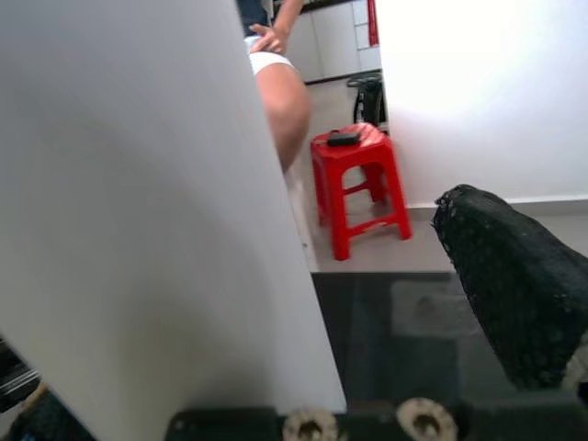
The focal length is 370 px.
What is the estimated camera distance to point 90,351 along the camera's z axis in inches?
2.29

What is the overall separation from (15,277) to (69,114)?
0.025 metres

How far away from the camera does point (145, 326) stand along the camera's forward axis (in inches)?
2.37

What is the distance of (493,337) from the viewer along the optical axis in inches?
3.01

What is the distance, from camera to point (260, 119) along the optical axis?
2.55 inches

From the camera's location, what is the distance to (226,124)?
58 mm

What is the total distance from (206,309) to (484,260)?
0.056 meters

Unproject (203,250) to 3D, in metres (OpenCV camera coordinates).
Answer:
(-0.015, 0.006, 0.060)

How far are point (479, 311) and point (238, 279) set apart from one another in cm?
5.4

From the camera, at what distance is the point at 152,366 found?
0.205ft

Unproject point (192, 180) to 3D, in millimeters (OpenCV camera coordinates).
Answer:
(-16, -5, 57)

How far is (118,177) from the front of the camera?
0.053 metres

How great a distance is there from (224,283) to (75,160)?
0.029 m

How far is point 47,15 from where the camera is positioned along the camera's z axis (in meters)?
0.045

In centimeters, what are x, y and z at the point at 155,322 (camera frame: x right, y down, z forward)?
(-2.3, 1.8, 6.1)

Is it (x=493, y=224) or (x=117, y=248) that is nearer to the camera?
(x=117, y=248)

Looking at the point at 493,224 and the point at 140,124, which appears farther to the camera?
the point at 493,224

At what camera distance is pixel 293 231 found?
0.073 m
